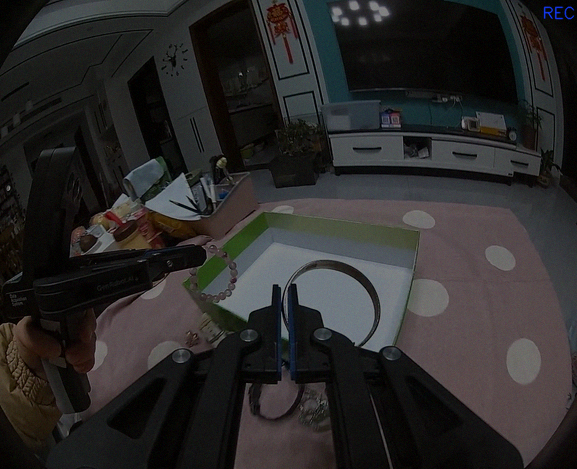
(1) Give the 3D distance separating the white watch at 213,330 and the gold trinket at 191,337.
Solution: about 83 millimetres
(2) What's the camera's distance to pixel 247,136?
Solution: about 3155 millimetres
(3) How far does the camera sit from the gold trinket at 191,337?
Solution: about 278 millimetres
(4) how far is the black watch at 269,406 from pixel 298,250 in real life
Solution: about 274 millimetres
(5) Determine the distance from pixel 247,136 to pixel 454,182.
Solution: about 2868 millimetres
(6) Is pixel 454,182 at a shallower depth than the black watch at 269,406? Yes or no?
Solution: no
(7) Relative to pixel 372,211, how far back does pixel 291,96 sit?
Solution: about 1381 millimetres
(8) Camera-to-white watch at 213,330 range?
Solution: about 229 millimetres
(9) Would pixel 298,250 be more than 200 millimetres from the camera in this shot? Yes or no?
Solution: yes
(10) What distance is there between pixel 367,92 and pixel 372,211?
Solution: about 1709 millimetres
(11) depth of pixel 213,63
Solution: about 2068 millimetres
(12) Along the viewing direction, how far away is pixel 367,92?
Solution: about 1566 millimetres
